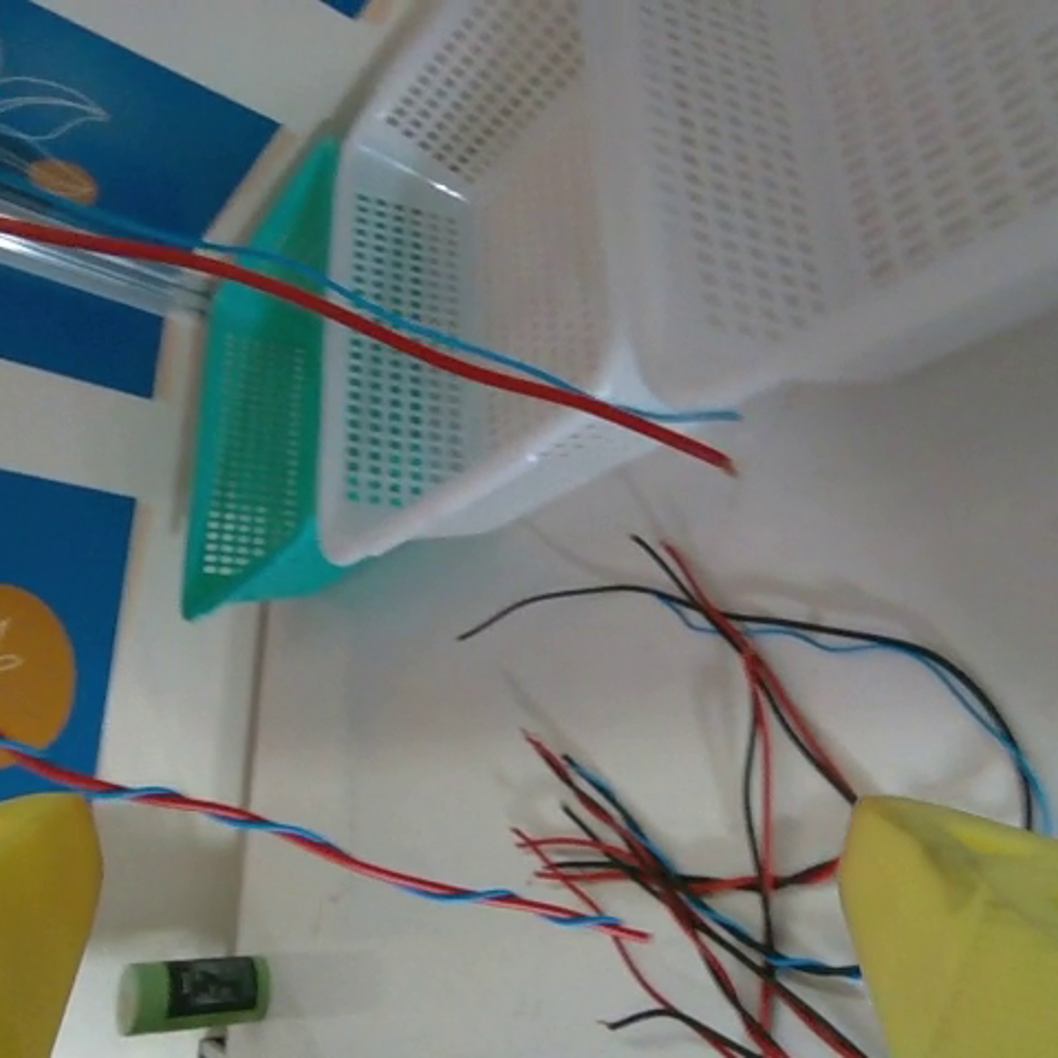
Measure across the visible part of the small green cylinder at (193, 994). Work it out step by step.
Real span ≈ 11.3 cm
Opposite edges: (118, 1001), (267, 988)
Apparent span = √((267 - 118)² + (1001 - 988)²) = 150 px
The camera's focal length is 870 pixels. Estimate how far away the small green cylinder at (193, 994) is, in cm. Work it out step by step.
Depth = focal length · real span / apparent span = 870 · 11.3 / 150 = 65.5 cm
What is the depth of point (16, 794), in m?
0.74
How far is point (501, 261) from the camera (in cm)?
61.7
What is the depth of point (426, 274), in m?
0.63
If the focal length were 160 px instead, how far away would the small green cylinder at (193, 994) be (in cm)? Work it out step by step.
Depth = focal length · real span / apparent span = 160 · 11.3 / 150 = 12.1 cm
